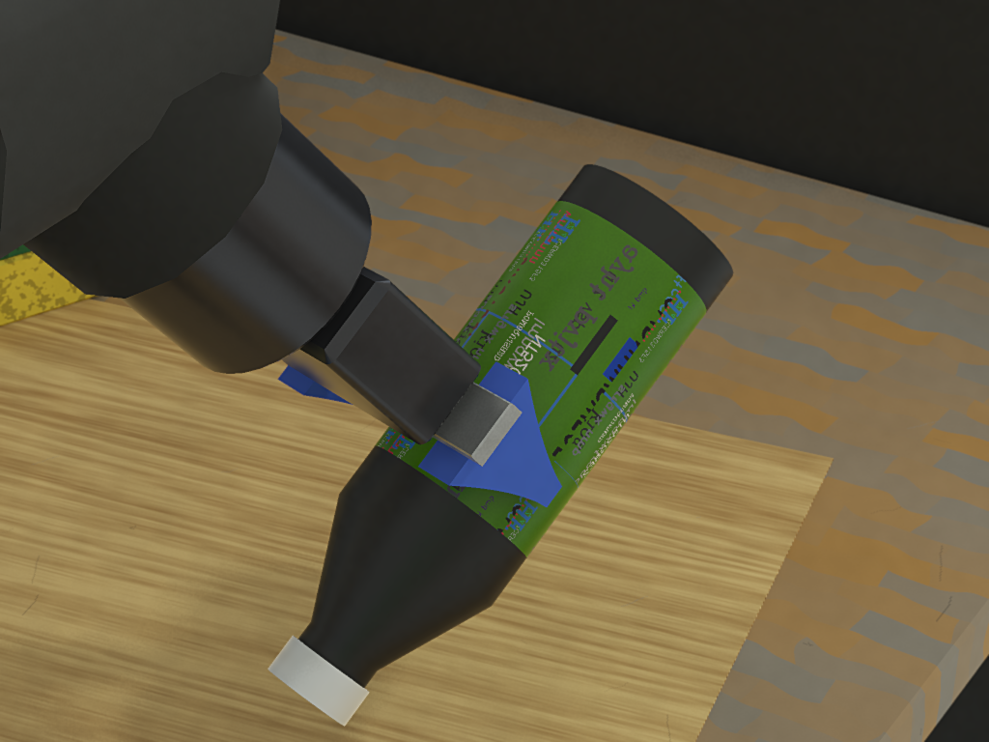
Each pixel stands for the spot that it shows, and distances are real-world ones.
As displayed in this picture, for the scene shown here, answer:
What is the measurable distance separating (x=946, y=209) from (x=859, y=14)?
0.103 m

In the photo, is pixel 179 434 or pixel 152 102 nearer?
pixel 152 102

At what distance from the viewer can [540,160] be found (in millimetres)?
1180

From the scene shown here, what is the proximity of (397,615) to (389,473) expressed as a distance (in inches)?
1.71

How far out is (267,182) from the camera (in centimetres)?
64.0

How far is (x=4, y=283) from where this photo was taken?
1.028m

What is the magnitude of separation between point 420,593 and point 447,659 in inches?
4.72

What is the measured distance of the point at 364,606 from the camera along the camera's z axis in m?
0.734

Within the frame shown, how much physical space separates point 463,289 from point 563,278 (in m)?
0.332

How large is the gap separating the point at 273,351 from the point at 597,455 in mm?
133

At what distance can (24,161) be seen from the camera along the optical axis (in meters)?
0.559

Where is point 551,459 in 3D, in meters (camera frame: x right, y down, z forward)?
(0.017, 0.027, 0.737)

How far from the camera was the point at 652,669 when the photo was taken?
84.2 centimetres

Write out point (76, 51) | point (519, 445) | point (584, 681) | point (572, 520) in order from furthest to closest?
point (572, 520)
point (584, 681)
point (519, 445)
point (76, 51)

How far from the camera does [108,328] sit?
1039mm

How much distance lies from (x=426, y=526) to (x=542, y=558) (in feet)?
0.578

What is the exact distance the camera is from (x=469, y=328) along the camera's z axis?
29.65 inches

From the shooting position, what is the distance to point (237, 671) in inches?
33.05

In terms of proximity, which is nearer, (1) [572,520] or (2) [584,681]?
(2) [584,681]

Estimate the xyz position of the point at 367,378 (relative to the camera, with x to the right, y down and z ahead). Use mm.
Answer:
(-36, 2, 672)

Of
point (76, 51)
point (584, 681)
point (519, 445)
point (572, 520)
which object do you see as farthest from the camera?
point (572, 520)

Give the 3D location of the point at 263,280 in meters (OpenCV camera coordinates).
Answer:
(-0.063, -0.024, 0.647)

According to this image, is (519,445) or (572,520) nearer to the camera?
(519,445)
